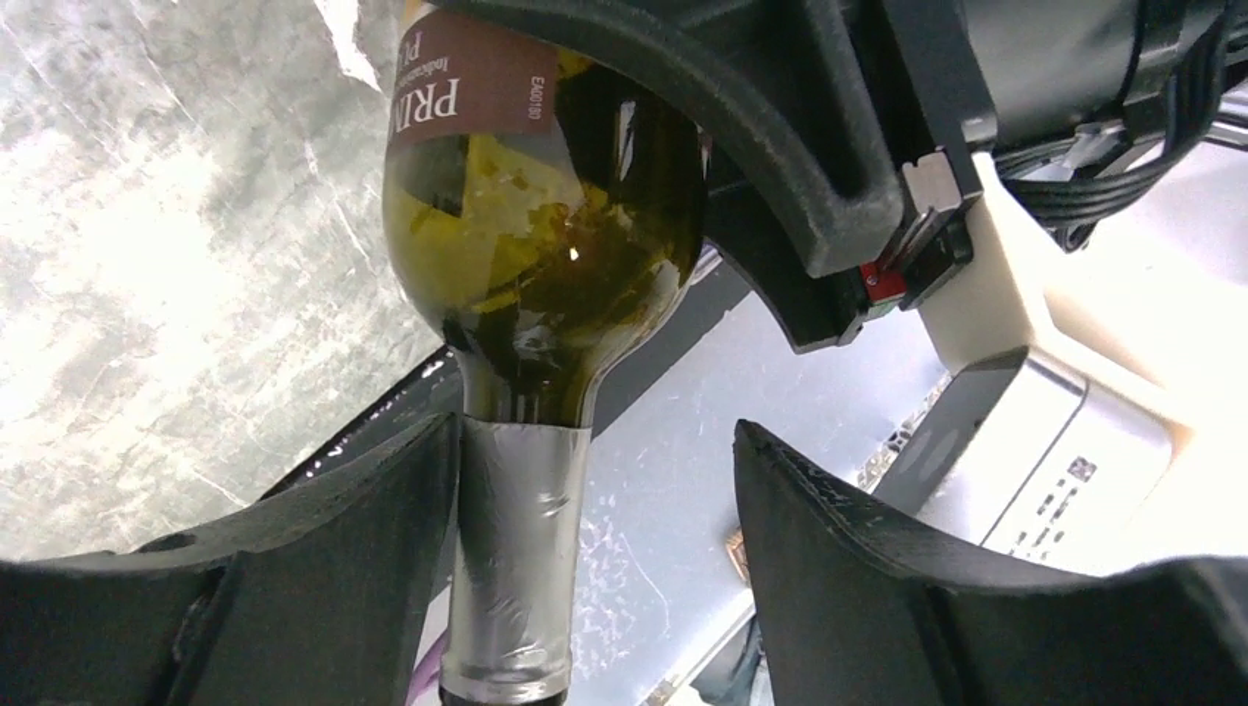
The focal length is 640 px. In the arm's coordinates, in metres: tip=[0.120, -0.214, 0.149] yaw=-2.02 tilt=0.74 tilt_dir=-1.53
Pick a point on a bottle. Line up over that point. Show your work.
Bottle: at (543, 194)
Where the gripper would land: (375, 244)
Error right in the image ~ -0.009 m (measured parallel to the ground, though from here the point appears right of the landing spot)
Error up in the image ~ 0.058 m
Image right, in the arm's axes = (cos(yaw), sin(yaw)) = (cos(-2.02), sin(-2.02)) = (-0.434, -0.901)
Image up, in the arm's axes = (-sin(yaw), cos(yaw)) = (0.901, -0.434)
Move = error right * image right + error up * image up = -0.009 * (-0.434, -0.901) + 0.058 * (0.901, -0.434) = (0.056, -0.017) m
New position = tip + move = (0.120, -0.214) + (0.056, -0.017) = (0.176, -0.231) m
Distance to move = sqrt(0.056**2 + (-0.017)**2) = 0.059 m
Lined up to begin with (within 0.02 m)? 0.059 >= 0.02, so no
